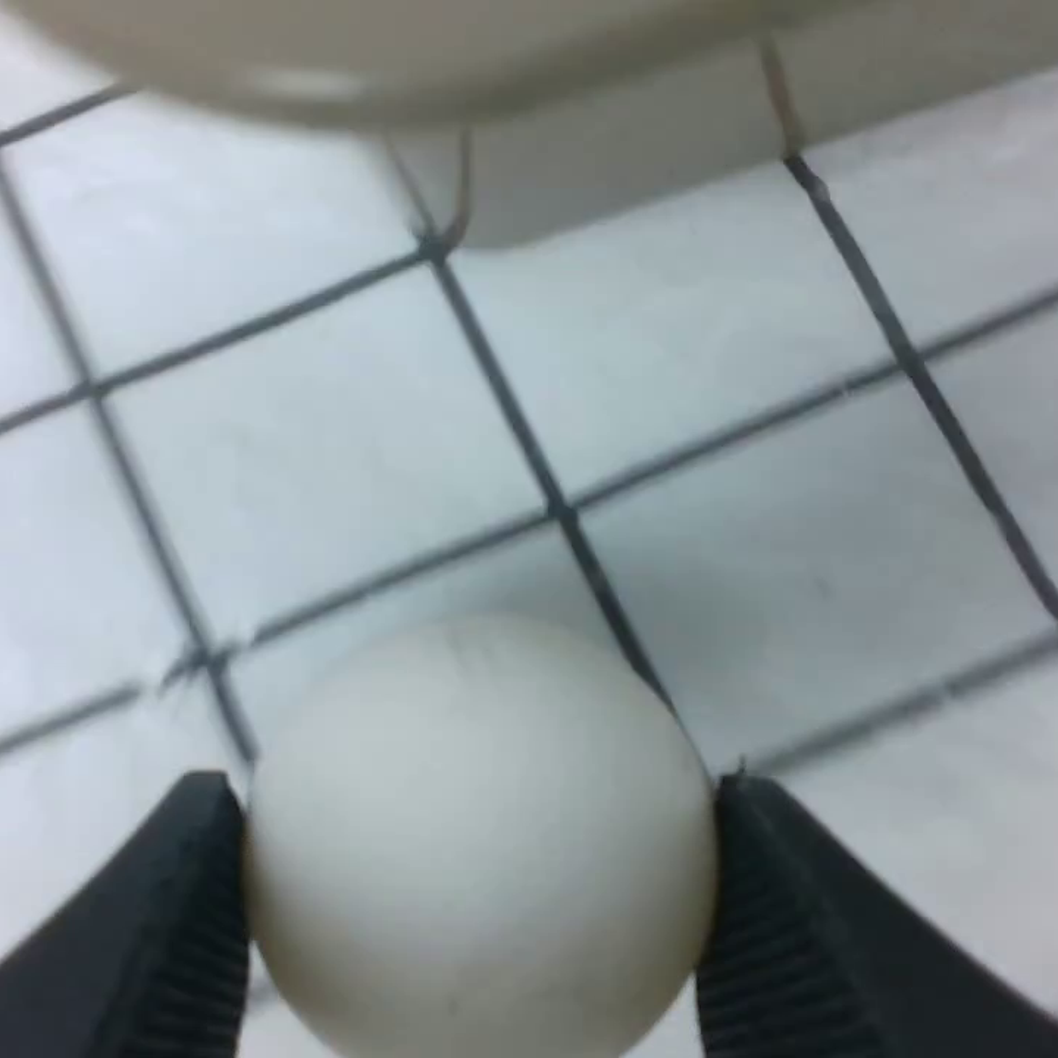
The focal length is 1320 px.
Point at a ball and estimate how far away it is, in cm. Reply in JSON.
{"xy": [484, 825], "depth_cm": 8.4}
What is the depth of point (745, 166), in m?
0.159
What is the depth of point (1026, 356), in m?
0.153
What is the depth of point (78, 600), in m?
0.147
